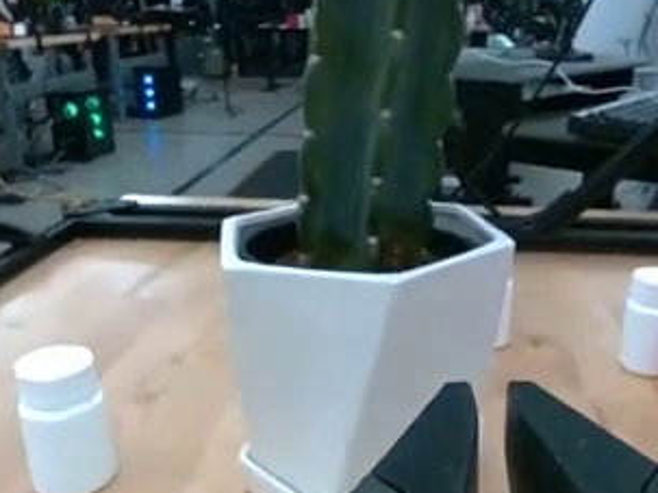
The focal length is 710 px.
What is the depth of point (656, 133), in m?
0.724
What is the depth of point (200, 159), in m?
3.872
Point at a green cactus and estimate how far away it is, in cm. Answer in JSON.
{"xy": [339, 22], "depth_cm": 28.2}
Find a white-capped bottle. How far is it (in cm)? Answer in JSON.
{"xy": [64, 415], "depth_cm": 34.3}
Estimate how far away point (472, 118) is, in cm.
114.2
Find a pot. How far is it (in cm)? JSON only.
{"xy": [350, 342], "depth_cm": 28.7}
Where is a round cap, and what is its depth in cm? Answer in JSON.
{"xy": [55, 372], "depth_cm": 34.3}
